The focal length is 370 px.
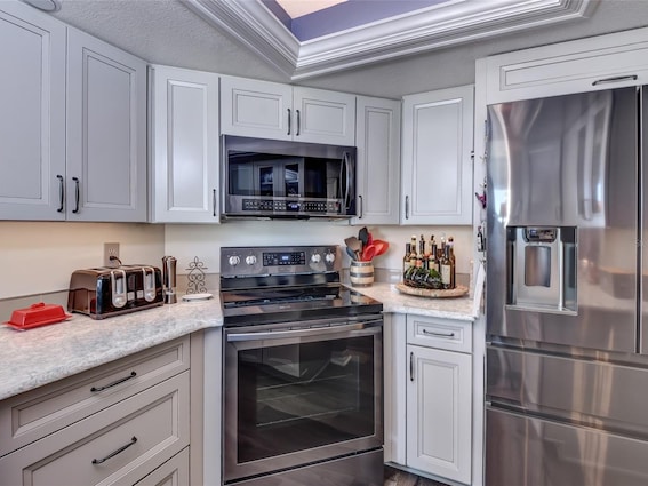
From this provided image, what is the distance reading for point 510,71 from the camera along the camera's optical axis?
1.76 meters

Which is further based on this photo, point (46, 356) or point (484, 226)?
point (484, 226)

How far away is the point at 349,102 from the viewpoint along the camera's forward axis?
2233mm

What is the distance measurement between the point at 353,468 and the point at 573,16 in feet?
7.10

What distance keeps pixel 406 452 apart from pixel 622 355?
107 cm

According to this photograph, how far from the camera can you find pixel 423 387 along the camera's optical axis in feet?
6.15

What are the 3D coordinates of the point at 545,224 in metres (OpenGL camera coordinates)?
(0.93, 0.08, -1.57)

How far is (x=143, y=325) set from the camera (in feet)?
4.58

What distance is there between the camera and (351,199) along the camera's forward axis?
2211mm

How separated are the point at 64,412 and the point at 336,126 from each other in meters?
1.87

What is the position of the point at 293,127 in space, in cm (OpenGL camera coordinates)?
(-18, 66, -209)

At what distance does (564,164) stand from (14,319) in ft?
7.20

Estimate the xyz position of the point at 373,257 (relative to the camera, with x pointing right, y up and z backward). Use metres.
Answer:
(0.33, -0.10, -2.50)

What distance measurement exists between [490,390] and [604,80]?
1427mm

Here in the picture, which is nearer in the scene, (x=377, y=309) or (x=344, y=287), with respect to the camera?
(x=377, y=309)

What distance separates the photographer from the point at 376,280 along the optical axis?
8.70ft

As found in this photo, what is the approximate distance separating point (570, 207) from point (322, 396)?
4.44ft

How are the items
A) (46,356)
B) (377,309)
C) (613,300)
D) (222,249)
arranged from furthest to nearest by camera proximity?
(222,249), (377,309), (613,300), (46,356)

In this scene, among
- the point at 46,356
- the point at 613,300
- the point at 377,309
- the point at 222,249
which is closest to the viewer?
the point at 46,356

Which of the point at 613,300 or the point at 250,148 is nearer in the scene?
the point at 613,300

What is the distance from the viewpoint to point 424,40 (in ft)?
5.39

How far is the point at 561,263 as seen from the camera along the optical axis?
159 cm

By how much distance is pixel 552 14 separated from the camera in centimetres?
146
